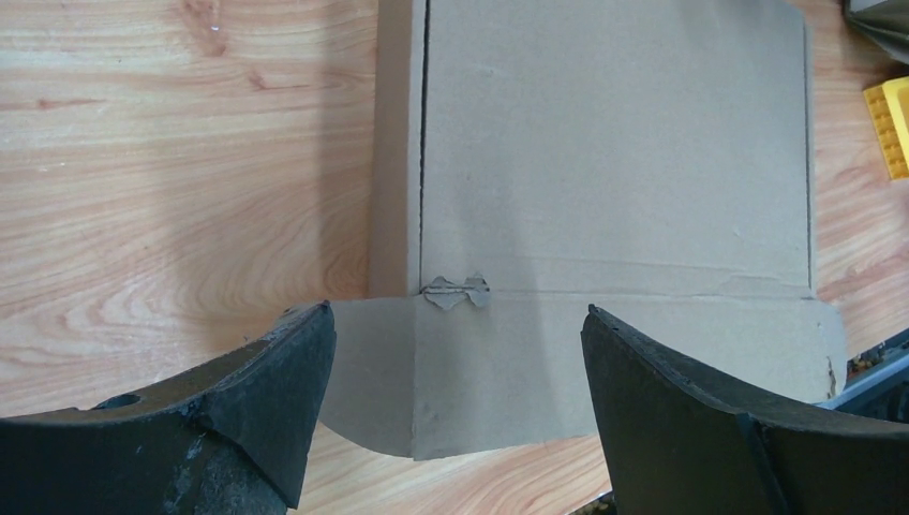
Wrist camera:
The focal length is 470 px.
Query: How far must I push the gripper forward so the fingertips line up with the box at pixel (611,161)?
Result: 3.6 in
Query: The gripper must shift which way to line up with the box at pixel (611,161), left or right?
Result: Right
